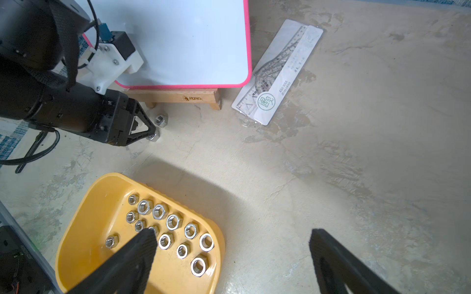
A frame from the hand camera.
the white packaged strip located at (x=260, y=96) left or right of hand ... Right.
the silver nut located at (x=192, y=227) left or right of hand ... Left.
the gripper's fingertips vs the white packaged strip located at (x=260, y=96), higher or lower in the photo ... Lower.
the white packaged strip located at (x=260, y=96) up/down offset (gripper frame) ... Up 0.026 meters.
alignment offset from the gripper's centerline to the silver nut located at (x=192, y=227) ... Left 0.070 meters and down 0.154 meters.
